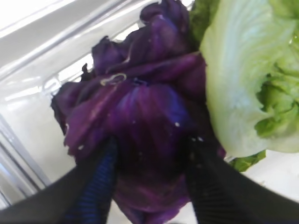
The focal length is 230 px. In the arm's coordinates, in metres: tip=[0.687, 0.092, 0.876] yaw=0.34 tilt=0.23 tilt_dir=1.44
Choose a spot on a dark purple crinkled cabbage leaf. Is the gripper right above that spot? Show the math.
Dark purple crinkled cabbage leaf: at (140, 121)
Spot straight below the gripper: (152, 154)
Error right in the picture: about -0.006 m
Error up in the picture: about 0.022 m
Picture right, in the arm's axes = (cos(yaw), sin(yaw)) = (cos(0.34), sin(0.34)) = (0.943, 0.333)
Picture up, in the arm's axes = (-sin(yaw), cos(yaw)) = (-0.333, 0.943)
Move = error right * picture right + error up * picture up = -0.006 * (0.943, 0.333) + 0.022 * (-0.333, 0.943) = (-0.013, 0.019) m
Target = tip + move = (0.687, 0.092) + (-0.013, 0.019) = (0.674, 0.111) m
Length of the move = sqrt((-0.013)^2 + 0.019^2) = 0.023 m
Lined up (within 0.02 m)? 0.023 >= 0.02, so no
